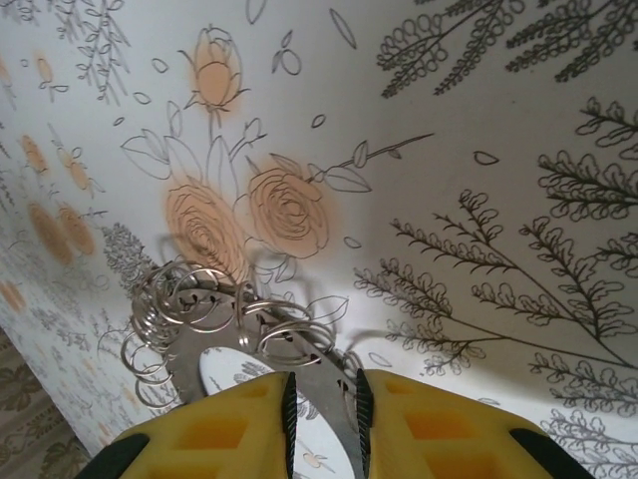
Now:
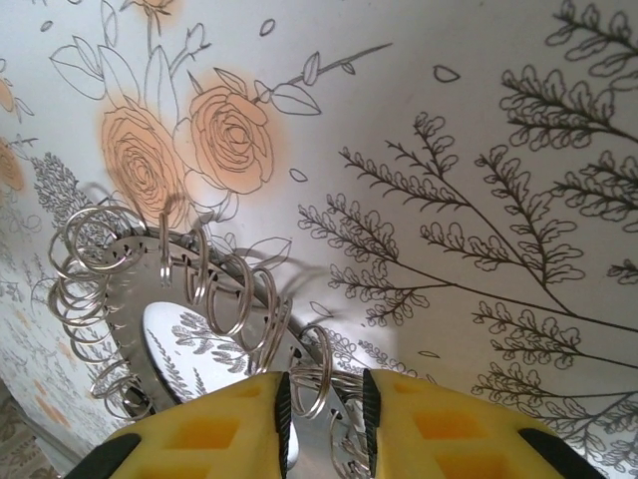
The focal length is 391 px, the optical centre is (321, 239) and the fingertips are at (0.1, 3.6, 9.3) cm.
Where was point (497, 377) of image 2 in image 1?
[560, 424]
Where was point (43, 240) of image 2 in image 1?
[110, 297]
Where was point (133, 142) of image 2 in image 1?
[195, 214]
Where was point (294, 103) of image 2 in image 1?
[346, 182]
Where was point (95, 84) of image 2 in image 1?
[161, 167]
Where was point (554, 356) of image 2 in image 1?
[616, 405]
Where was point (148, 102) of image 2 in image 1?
[209, 181]
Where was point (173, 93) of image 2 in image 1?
[233, 174]
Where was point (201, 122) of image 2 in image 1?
[259, 197]
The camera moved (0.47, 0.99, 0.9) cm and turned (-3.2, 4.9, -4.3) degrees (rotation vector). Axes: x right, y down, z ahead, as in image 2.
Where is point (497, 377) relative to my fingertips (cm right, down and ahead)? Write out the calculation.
Same point in image 1: (560, 424)
Lens distortion: small
Without the rotation = (560, 424) rotated by (3.2, -4.9, 4.3) degrees = (499, 405)
Shift in y = 405 - 377 = 28 px
Pixels from centre = 405 - 239 = 166 px
Depth = (focal length × move down - pixels from centre × move ahead) / shift = (391 × 0.99 - 166 × 0.9) / 28 = (387.09 - 149.4) / 28 = 237.69 / 28 = 8.5 cm
Right of the camera = (x - centre x) × depth / focal length = (497 - 321) × 8.5 / 391 = 3.8 cm
Down from the camera = (y - centre y) × depth / focal length = (377 - 239) × 8.5 / 391 = 3.0 cm
Offset = (right, down, depth) - fingertips = (3.8, 3.0, 8.5) - (0.1, 3.6, 9.3) = (3.7, -0.6, -0.8) cm
Between the fingers? maybe
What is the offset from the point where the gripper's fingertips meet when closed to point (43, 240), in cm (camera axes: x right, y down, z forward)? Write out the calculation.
Same point in image 1: (110, 297)
Lens distortion: small, but there's too little parallax to triangulate reliably
Estimated depth ≈ 19.2 cm
Right of the camera ≈ -13.9 cm
Down from the camera ≈ 0.1 cm
Offset = (right, down, depth) - fingertips = (-13.9, 0.1, 19.2) - (0.1, 3.6, 9.3) = (-14.0, -3.5, 9.9) cm
Between the fingers? no
